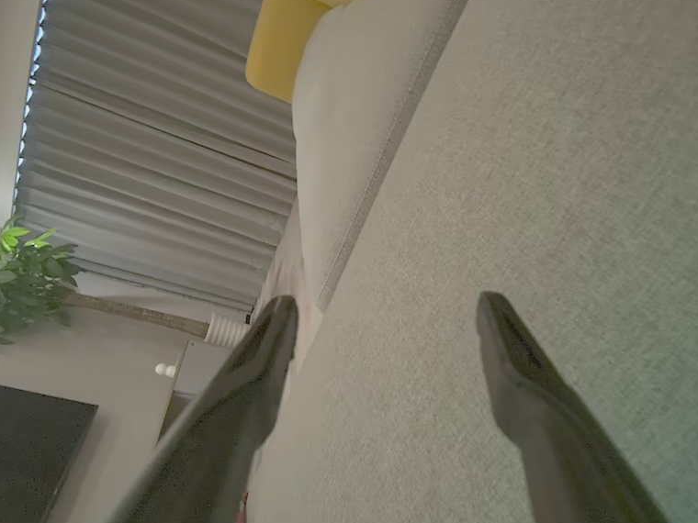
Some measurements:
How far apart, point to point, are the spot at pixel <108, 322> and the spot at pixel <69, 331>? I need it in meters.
0.28 metres
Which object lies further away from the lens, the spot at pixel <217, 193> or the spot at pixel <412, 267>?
the spot at pixel <217, 193>
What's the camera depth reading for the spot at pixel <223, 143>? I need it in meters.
3.71 metres
